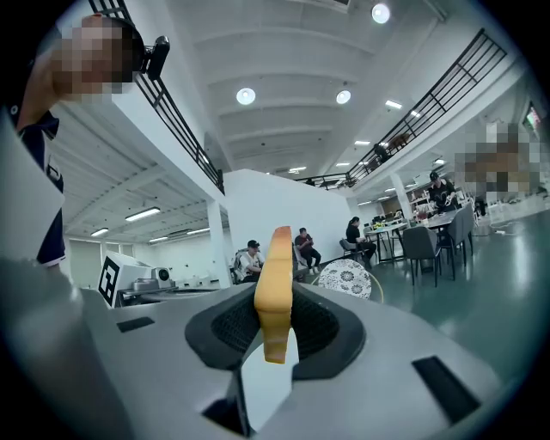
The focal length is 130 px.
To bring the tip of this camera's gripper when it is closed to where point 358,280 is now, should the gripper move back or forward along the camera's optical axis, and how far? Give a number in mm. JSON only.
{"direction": "forward", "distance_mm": 704}

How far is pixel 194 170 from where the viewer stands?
2.071 meters

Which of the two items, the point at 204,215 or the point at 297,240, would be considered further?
the point at 204,215

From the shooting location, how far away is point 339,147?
5.413 metres

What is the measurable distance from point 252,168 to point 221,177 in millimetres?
2547

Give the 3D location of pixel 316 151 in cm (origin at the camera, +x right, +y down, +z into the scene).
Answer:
(214.4, -358.2, 631.4)

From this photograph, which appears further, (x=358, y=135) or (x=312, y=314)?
(x=358, y=135)

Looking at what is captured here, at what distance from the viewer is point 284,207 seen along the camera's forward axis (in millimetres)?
3704

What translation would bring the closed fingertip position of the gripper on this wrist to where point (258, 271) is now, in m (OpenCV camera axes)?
(-0.289, 0.814, 1.911)

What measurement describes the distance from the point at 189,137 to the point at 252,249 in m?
2.645

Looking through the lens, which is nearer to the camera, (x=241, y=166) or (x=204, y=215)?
(x=204, y=215)

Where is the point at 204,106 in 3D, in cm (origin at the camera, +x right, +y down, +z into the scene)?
(-207.3, -327.4, 277.5)

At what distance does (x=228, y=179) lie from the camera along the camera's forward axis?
384.7 cm

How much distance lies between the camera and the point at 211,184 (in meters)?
2.872

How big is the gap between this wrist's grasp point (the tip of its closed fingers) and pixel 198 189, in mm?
2774

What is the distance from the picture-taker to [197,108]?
2.605m

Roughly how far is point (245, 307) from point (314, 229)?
3.742 metres

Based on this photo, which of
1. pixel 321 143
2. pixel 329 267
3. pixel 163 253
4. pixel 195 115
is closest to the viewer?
pixel 329 267

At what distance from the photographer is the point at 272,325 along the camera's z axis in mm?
78

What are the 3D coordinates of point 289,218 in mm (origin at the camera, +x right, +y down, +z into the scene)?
(360, -3, 3645)

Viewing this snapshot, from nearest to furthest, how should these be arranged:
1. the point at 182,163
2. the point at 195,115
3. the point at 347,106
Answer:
1. the point at 182,163
2. the point at 195,115
3. the point at 347,106

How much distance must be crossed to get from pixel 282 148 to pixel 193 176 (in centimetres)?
499.3

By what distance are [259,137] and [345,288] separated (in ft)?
19.202

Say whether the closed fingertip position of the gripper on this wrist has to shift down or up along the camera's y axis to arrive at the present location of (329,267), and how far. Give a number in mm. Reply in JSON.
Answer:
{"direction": "down", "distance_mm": 340}

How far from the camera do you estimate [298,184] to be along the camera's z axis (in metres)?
3.905

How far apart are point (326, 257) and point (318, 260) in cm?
58.3

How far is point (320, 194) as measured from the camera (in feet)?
12.773
